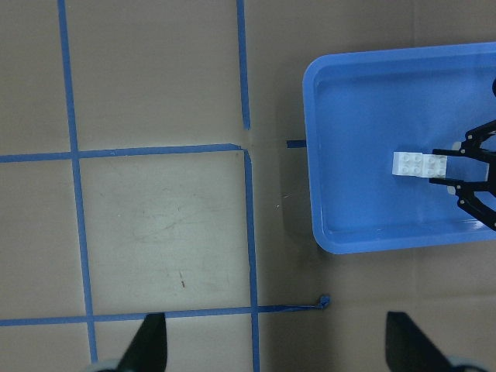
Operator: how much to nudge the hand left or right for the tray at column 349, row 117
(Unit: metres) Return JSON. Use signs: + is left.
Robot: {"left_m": -0.128}
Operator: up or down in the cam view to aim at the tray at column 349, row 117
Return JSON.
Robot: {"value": "up"}
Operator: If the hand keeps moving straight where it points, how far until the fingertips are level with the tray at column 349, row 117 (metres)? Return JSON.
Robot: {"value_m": 0.358}
